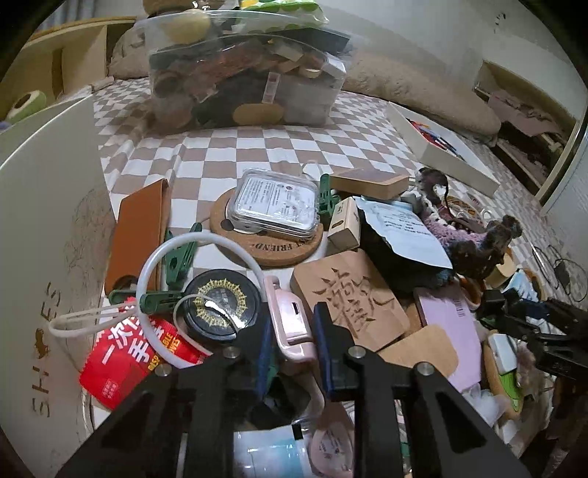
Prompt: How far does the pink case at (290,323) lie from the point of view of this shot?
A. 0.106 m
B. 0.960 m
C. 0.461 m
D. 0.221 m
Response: A

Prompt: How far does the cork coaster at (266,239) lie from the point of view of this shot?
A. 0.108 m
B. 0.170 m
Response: B

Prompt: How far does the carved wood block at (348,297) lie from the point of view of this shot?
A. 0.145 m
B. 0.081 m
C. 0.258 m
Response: A

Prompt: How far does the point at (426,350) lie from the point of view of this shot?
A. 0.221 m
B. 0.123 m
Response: B

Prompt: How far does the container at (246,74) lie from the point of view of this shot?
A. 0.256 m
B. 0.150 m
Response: A

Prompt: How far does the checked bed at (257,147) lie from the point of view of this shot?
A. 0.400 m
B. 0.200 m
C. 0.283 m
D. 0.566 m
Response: C

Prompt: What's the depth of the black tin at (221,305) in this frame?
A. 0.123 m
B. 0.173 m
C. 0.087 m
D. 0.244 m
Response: A

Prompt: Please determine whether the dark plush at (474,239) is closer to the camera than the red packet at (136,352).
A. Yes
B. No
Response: B

